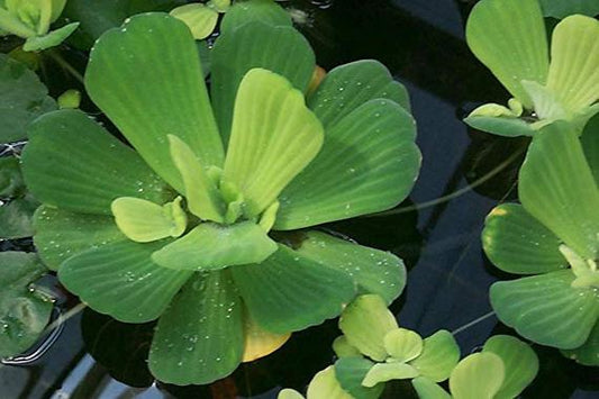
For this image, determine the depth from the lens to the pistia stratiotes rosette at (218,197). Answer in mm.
From the viewpoint of this photo, the pistia stratiotes rosette at (218,197) is 601 millimeters away.
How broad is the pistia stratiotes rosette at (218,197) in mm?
To fit around the pistia stratiotes rosette at (218,197), the fingers should spread 149 millimeters.
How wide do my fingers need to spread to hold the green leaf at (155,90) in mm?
Edge to edge, the green leaf at (155,90) spans 41 millimeters.
